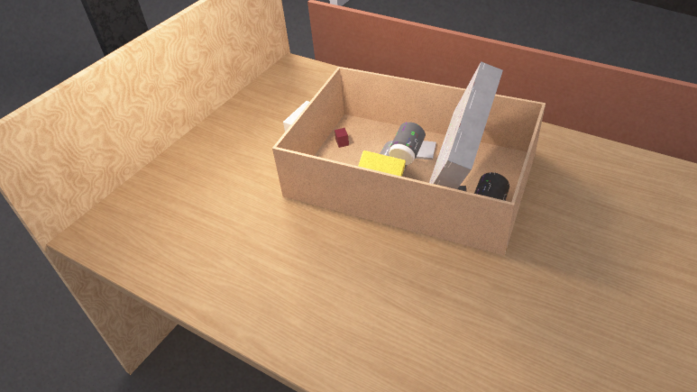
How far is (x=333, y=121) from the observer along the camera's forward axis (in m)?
1.69

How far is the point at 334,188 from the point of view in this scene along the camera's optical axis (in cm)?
140.6

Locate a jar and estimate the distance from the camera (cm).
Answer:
(408, 141), 141.8 cm

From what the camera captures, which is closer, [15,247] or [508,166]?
[508,166]

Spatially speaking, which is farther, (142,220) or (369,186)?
(142,220)

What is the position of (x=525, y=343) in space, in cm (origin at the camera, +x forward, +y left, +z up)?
(114.7, -36.5, -30.5)

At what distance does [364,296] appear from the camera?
49.77 inches

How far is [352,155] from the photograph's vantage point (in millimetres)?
1615

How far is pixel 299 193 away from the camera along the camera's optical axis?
147.6 centimetres

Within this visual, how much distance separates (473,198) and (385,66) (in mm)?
1006

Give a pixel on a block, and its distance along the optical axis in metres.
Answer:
[342, 137], 1.621 metres

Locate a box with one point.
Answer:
(466, 128)

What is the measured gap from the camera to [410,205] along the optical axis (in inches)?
52.47

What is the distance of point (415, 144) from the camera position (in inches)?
56.12

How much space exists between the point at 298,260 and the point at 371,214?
0.718 feet

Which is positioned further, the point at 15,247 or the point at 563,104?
the point at 15,247

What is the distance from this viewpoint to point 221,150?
1.68m

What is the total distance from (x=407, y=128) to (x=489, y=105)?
0.821ft

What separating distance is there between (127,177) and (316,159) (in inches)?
23.95

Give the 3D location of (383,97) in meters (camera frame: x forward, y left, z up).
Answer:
(1.652, -0.105, 0.292)
